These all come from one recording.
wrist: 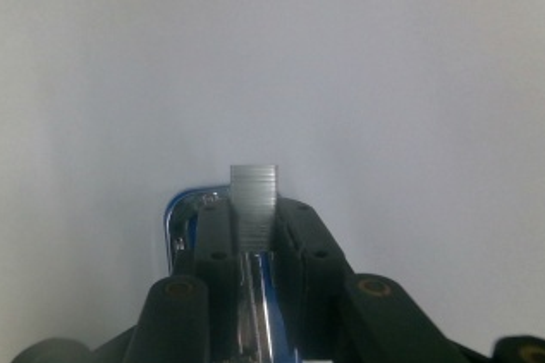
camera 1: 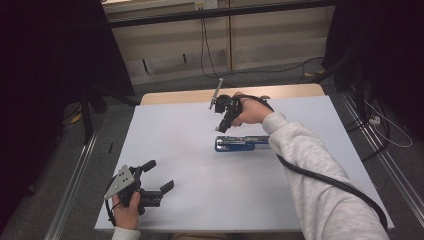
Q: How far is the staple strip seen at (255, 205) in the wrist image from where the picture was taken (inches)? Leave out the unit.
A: 3.9
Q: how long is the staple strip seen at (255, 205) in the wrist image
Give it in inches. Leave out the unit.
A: 0.9
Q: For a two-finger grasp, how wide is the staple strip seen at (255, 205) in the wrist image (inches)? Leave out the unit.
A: 0.4
